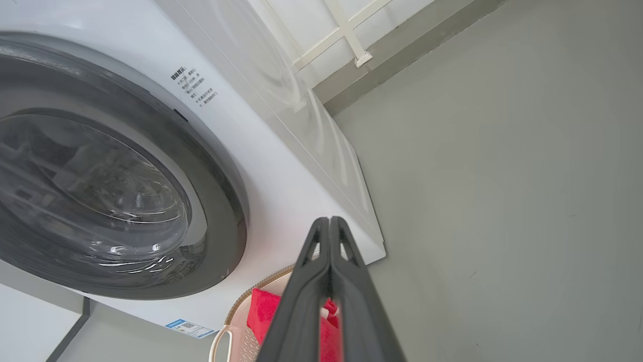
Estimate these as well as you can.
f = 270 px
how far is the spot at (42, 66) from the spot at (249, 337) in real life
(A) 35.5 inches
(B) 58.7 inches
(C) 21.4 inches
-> (C)
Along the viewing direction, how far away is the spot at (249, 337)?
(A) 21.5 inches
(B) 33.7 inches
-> (A)
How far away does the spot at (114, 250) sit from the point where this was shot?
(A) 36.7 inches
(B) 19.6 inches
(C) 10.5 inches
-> (B)
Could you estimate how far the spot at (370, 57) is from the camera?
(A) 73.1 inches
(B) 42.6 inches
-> (B)
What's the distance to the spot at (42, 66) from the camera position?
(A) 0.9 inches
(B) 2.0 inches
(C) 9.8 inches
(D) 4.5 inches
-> (C)
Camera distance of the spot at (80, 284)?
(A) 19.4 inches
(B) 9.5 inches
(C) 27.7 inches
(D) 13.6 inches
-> (A)
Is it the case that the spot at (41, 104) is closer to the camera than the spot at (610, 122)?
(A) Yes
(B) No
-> (A)
